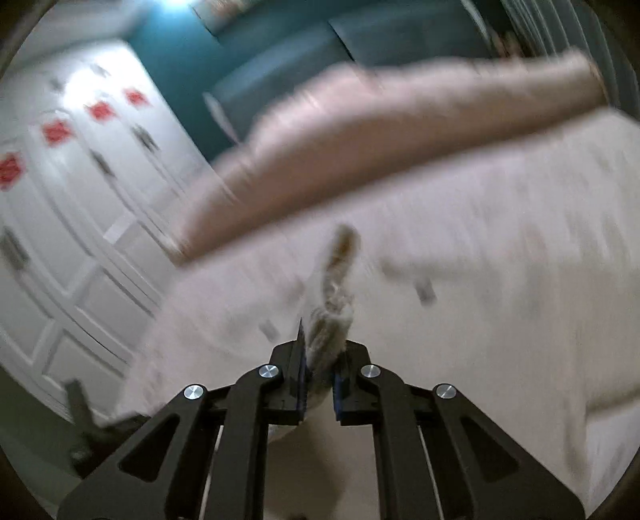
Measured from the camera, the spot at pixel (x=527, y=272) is 195 millimetres away.
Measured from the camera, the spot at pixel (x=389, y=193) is 436 millimetres away.
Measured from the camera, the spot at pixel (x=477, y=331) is 192 millimetres away.
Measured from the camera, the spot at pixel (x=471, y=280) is 232 millimetres away.
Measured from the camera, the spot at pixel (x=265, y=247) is 525 millimetres away.
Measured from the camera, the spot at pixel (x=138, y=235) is 1137 millimetres away.
